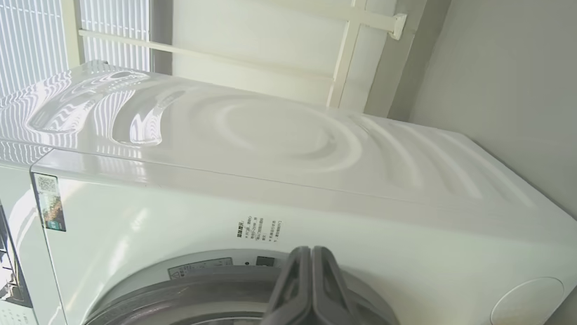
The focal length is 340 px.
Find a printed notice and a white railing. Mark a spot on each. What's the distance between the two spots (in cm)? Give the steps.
Printed notice: at (257, 228), depth ≈ 36.1 cm
White railing: at (304, 3), depth ≈ 95.6 cm
Offset across the image ≈ 59.2 cm
Depth offset = 95.6 - 36.1 = 59.5 cm
Total distance = sqrt(offset across the image^2 + depth offset^2) = sqrt(59.2^2 + 59.5^2) = 83.9 cm
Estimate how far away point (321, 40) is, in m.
1.035
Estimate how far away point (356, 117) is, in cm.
66.7
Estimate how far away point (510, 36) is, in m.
0.684
